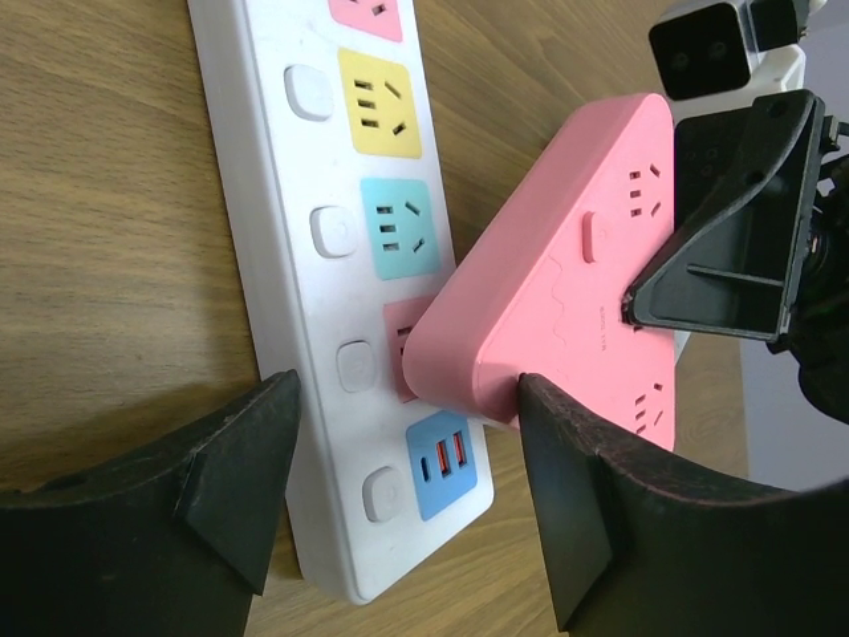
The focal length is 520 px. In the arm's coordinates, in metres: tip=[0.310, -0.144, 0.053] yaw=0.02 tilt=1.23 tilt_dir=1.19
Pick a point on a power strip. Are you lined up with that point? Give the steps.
Power strip: pixel (316, 89)
Going straight down, the gripper lands at: (407, 382)
Offset right in the picture ≈ -0.026 m
Offset up in the picture ≈ 0.085 m
Picture right, in the arm's axes = (cos(yaw), sin(yaw)) = (cos(0.02), sin(0.02)) = (1.000, 0.020)
Picture up, in the arm's axes = (-sin(yaw), cos(yaw)) = (-0.020, 1.000)
Move = offset right · picture right + offset up · picture up = -0.026 · (1.000, 0.020) + 0.085 · (-0.020, 1.000) = (-0.028, 0.084) m
Target = tip + move = (0.310, -0.144) + (-0.028, 0.084) = (0.282, -0.060) m
Length of the move = √((-0.028)² + 0.084²) = 0.089 m
Lined up (within 0.02 m)? 0.089 ≥ 0.02, so no
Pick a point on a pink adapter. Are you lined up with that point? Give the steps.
Pink adapter: pixel (532, 301)
Going straight down, the gripper lands at: (407, 382)
Offset right in the picture ≈ 0.022 m
Offset up in the picture ≈ 0.023 m
Picture right, in the arm's axes = (cos(yaw), sin(yaw)) = (cos(0.02), sin(0.02)) = (1.000, 0.020)
Picture up, in the arm's axes = (-sin(yaw), cos(yaw)) = (-0.020, 1.000)
Move = offset right · picture right + offset up · picture up = 0.022 · (1.000, 0.020) + 0.023 · (-0.020, 1.000) = (0.022, 0.023) m
Target = tip + move = (0.310, -0.144) + (0.022, 0.023) = (0.332, -0.121) m
Length of the move = √(0.022² + 0.023²) = 0.032 m
Lined up (within 0.02 m)? 0.032 ≥ 0.02, so no
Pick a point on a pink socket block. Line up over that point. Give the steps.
Pink socket block: pixel (376, 20)
Going straight down, the gripper lands at: (407, 382)
Offset right in the picture ≈ -0.005 m
Offset up in the picture ≈ 0.121 m
Picture right, in the arm's axes = (cos(yaw), sin(yaw)) = (cos(0.02), sin(0.02)) = (1.000, 0.020)
Picture up, in the arm's axes = (-sin(yaw), cos(yaw)) = (-0.020, 1.000)
Move = offset right · picture right + offset up · picture up = -0.005 · (1.000, 0.020) + 0.121 · (-0.020, 1.000) = (-0.007, 0.121) m
Target = tip + move = (0.310, -0.144) + (-0.007, 0.121) = (0.303, -0.023) m
Length of the move = √((-0.007)² + 0.121²) = 0.121 m
Already lined up (within 0.02 m)? 0.121 ≥ 0.02, so no
